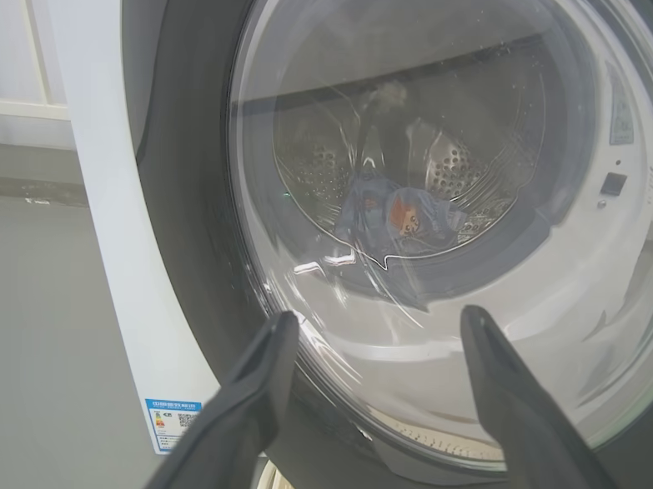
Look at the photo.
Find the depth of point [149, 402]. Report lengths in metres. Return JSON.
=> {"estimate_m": 0.531}
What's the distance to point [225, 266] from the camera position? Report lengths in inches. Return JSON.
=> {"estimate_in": 14.7}
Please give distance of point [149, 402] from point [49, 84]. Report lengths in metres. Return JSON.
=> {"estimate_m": 0.899}
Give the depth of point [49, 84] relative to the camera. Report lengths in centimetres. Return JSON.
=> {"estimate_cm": 106.3}
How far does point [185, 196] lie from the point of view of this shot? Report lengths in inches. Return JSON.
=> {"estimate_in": 13.8}
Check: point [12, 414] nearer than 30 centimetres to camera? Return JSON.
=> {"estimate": false}
